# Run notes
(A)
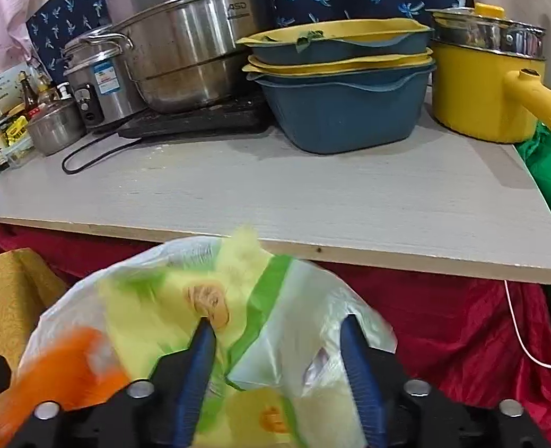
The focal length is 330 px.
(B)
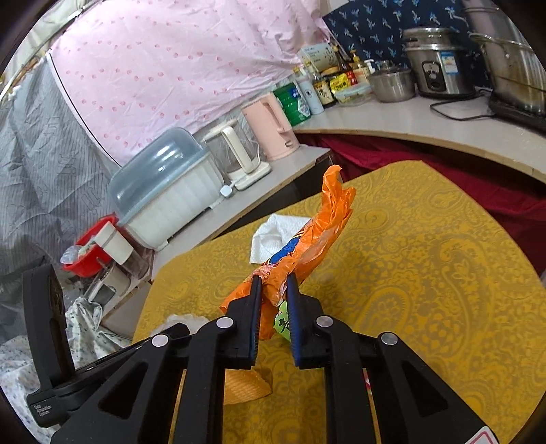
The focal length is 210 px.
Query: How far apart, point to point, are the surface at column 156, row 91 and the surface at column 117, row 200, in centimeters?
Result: 44.3 centimetres
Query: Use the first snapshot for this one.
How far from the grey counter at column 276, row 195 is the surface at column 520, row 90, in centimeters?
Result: 28.7 centimetres
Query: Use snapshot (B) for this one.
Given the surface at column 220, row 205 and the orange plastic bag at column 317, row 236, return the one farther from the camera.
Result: the surface at column 220, row 205
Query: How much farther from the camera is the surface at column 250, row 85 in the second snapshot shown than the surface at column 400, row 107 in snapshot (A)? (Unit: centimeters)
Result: 44.6 centimetres
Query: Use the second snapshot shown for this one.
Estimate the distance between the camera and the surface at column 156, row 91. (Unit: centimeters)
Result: 59.5 centimetres
